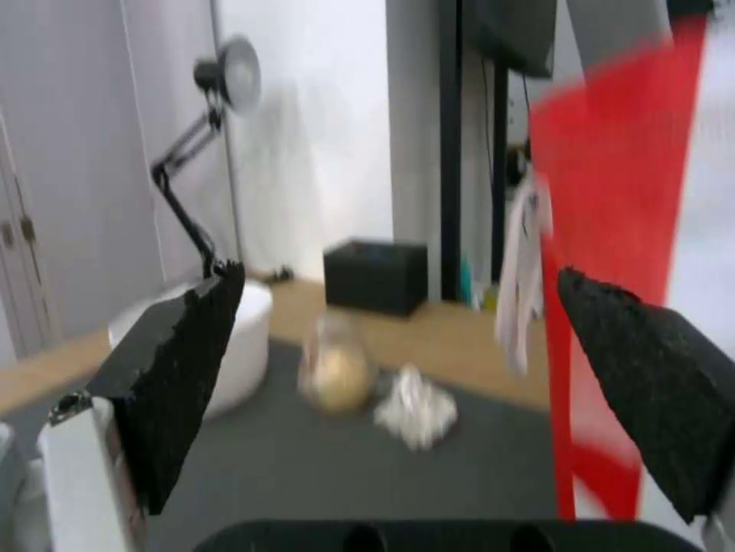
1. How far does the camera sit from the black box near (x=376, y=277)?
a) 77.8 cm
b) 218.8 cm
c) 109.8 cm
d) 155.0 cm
a
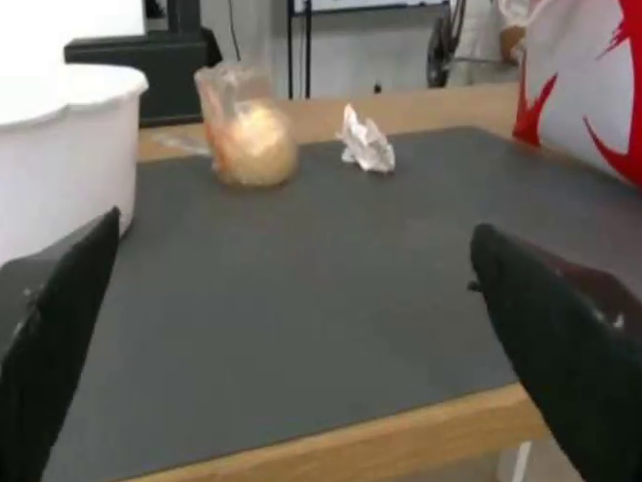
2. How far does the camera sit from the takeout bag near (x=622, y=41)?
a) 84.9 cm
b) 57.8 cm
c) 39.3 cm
c
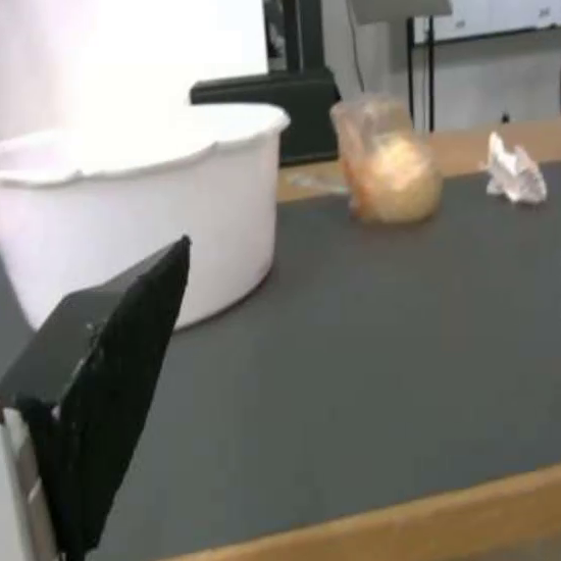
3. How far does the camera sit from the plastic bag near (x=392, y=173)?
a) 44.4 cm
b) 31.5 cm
a
